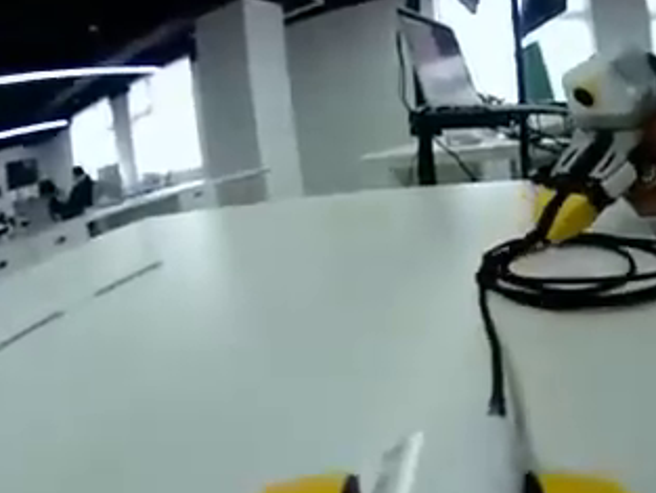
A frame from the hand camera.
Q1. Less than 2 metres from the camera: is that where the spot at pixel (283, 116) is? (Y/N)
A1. N

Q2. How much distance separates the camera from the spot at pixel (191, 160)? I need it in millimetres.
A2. 5562

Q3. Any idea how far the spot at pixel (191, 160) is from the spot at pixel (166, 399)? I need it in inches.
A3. 226

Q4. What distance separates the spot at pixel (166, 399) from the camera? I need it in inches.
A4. 9

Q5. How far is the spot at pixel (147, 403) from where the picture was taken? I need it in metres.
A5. 0.22

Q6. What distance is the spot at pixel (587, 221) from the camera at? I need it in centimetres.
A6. 32

